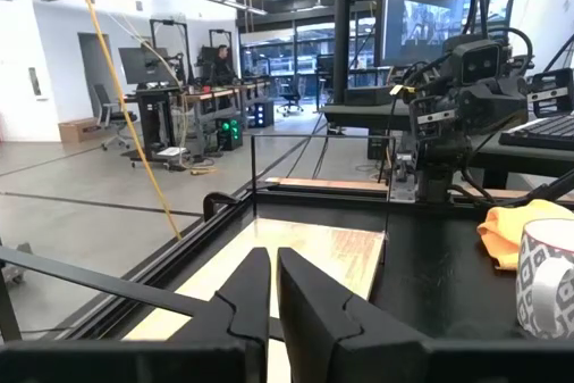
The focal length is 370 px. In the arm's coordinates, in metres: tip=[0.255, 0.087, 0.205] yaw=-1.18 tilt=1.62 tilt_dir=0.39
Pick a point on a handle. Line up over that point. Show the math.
Handle: pixel (555, 267)
Going straight down, the gripper lands: below the image
Error right in the image ≈ 0.257 m
Error up in the image ≈ 0.188 m
Image right, in the arm's axes = (cos(yaw), sin(yaw)) = (cos(-1.18), sin(-1.18)) = (0.381, -0.925)
Image up, in the arm's axes = (-sin(yaw), cos(yaw)) = (0.925, 0.381)
Move = error right * image right + error up * image up = 0.257 * (0.381, -0.925) + 0.188 * (0.925, 0.381) = (0.272, -0.166) m
Goal = tip + move = (0.255, 0.087) + (0.272, -0.166) = (0.527, -0.079) m
Distance to move = sqrt(0.272^2 + (-0.166)^2) = 0.319 m
Lined up before moving (within 0.02 m)? 0.319 >= 0.02, so no
